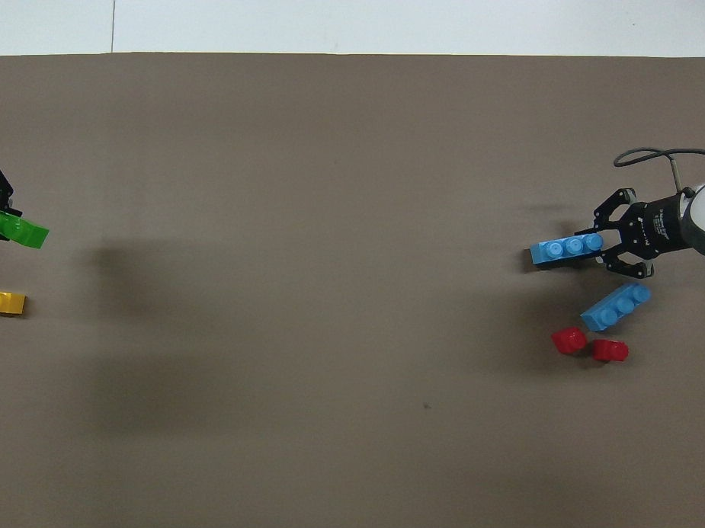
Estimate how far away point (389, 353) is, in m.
0.845
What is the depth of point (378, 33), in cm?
91.1
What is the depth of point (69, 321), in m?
0.845
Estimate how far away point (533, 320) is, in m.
0.848
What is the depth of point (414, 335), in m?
0.848
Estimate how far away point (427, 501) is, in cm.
81.6
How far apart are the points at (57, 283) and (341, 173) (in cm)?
50.0
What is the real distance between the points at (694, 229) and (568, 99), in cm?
42.8
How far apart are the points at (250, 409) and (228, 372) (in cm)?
6.9
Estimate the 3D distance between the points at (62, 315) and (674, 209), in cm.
91.2
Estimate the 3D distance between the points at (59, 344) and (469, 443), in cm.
67.6
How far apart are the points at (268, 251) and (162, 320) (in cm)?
20.5
